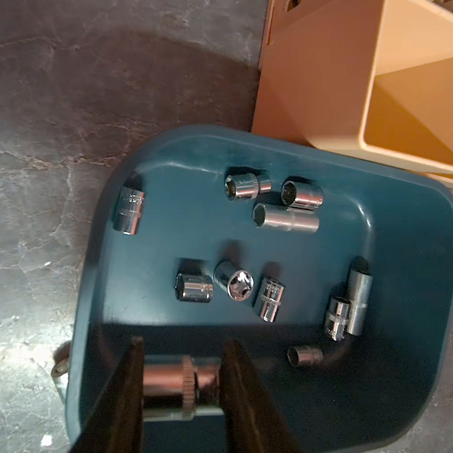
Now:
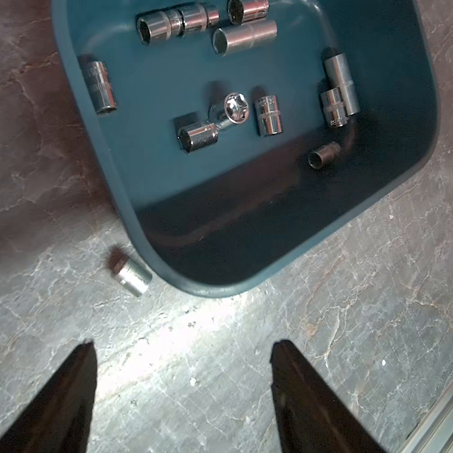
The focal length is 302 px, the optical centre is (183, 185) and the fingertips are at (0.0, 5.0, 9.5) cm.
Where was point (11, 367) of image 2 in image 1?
out of view
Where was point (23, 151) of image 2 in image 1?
[39, 226]
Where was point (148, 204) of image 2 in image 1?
[112, 321]
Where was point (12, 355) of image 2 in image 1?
out of view
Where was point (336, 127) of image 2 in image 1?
[329, 337]
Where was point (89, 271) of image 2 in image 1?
[37, 353]
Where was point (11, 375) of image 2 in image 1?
out of view
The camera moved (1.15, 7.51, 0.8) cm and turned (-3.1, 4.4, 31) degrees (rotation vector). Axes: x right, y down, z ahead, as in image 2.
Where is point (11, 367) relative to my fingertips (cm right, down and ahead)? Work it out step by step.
Same point in image 1: out of view, so can't triangulate
Estimated depth ≈ 15.7 cm
Right of the camera ≈ -9.0 cm
Down from the camera ≈ 8.9 cm
Offset = (right, down, depth) - fingertips = (-9.0, 8.9, 15.7) - (0.0, 5.0, 9.5) = (-9.0, 3.9, 6.2) cm
Between the fingers? no
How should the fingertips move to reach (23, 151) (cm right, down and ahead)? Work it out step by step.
Same point in image 1: (39, 226)
Lens distortion: small
Corrected for the turn = (39, 226) rotated by (3.1, -4.4, -31) degrees = (52, 287)
Parallax in y = 287 - 151 = 136 px
Pixels from centre = 287 - 185 = 102 px
Depth = (focal length × move down - pixels from centre × move ahead) / parallax = (302 × 7.51 - 102 × 0.8) / 136 = (2268.02 - 81.6) / 136 = 2186.42 / 136 = 16.1 cm
Right of the camera = (x - centre x) × depth / focal length = (23 - 183) × 16.1 / 302 = -8.5 cm
Down from the camera = (y - centre y) × depth / focal length = (151 - 185) × 16.1 / 302 = -1.8 cm
Offset = (right, down, depth) - fingertips = (-8.5, -1.8, 16.1) - (0.0, 5.0, 9.5) = (-8.5, -6.8, 6.6) cm
Between the fingers? no
